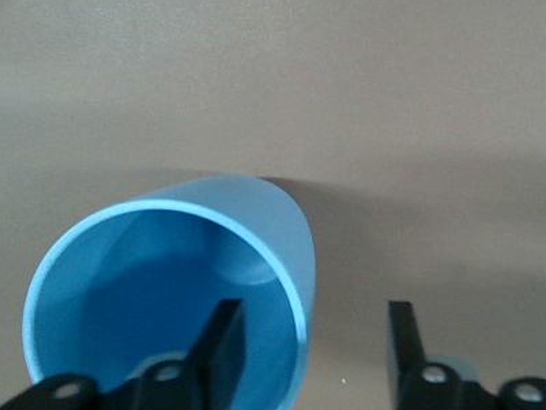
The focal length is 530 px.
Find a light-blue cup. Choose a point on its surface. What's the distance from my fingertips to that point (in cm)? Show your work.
Where the fingertips would meet: at (318, 331), depth ≈ 16.4 cm
Light-blue cup: at (127, 288), depth ≈ 18.5 cm
Forward = object depth - fingertip depth = 18.5 - 16.4 = 2.1 cm
Right of the fingertips ≈ -6.9 cm
Down from the fingertips ≈ -0.7 cm
Total distance = √(forward² + right² + down²) = √(2.1² + (-6.9)² + (-0.7)²) = 7.2 cm
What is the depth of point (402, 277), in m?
0.249
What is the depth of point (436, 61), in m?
0.239
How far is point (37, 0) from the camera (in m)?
0.240
